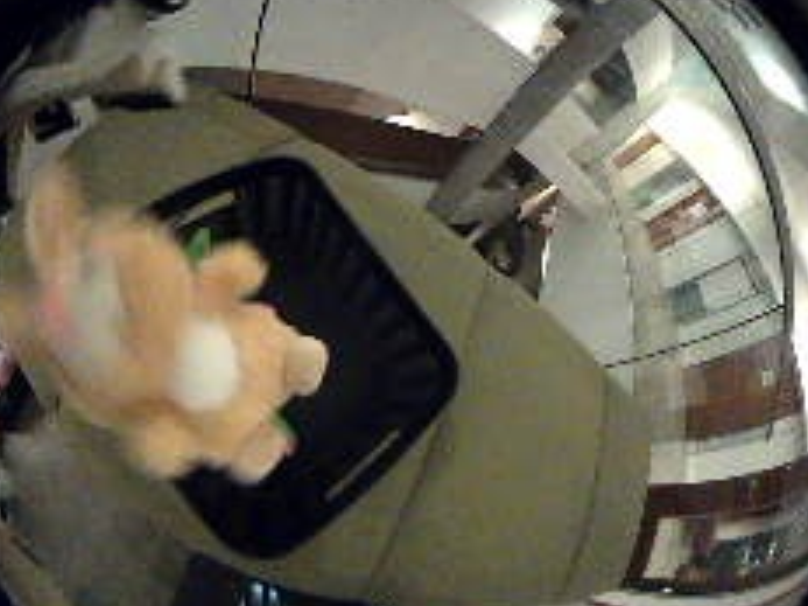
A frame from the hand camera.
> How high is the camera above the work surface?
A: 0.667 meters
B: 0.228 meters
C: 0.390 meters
C: 0.390 meters
